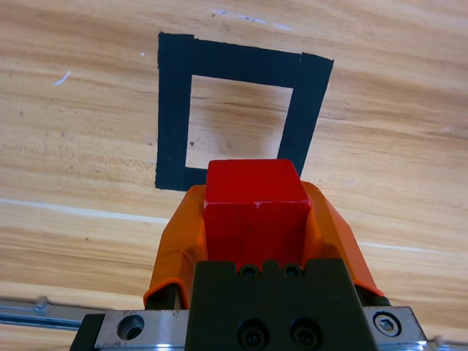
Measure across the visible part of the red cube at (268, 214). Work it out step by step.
Actual size ≈ 4.0 cm
Edge pixels: (204, 214), (308, 214)
Size in pixels = 308 - 204 = 104 px
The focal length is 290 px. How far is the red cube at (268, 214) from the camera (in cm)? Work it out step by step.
Distance from the camera = focal length × actual size / size in pixels = 290 × 4.0 / 104 = 11.2 cm
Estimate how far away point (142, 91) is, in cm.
17.8
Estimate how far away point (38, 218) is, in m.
0.223
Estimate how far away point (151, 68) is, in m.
0.171
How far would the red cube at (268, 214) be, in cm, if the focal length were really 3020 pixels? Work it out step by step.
Distance from the camera = focal length × actual size / size in pixels = 3020 × 4.0 / 104 = 116.2 cm
